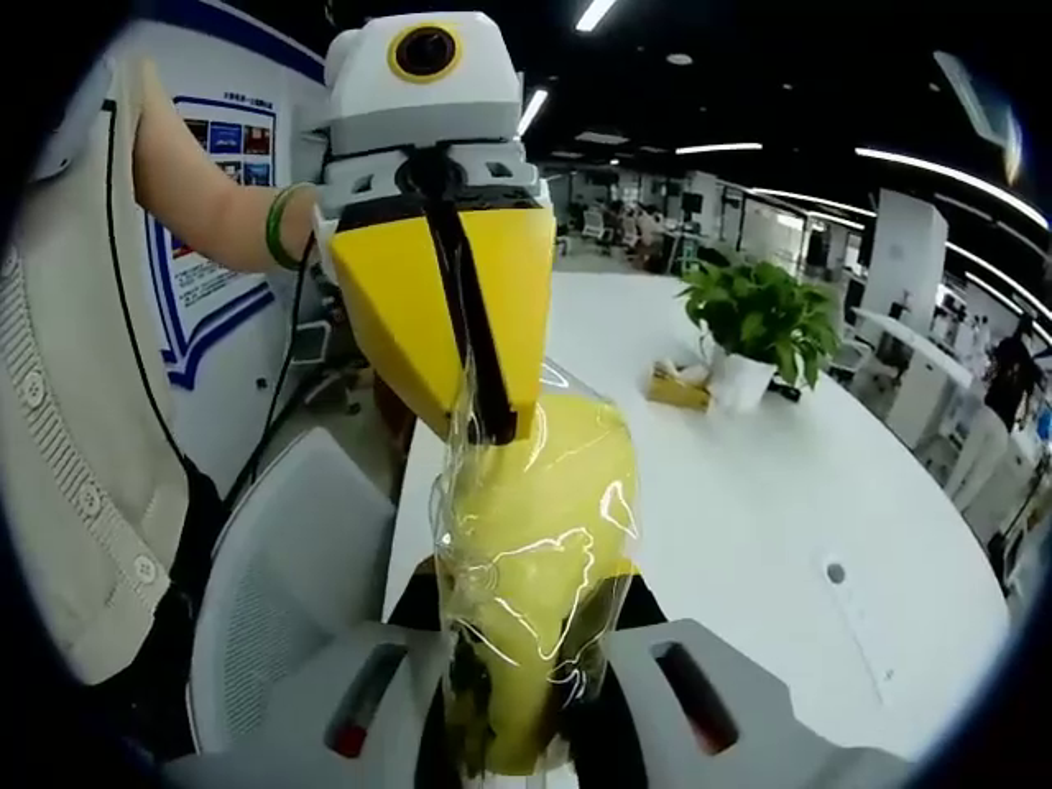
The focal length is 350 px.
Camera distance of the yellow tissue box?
About 66.3 cm.
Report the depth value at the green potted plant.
About 51.7 cm.
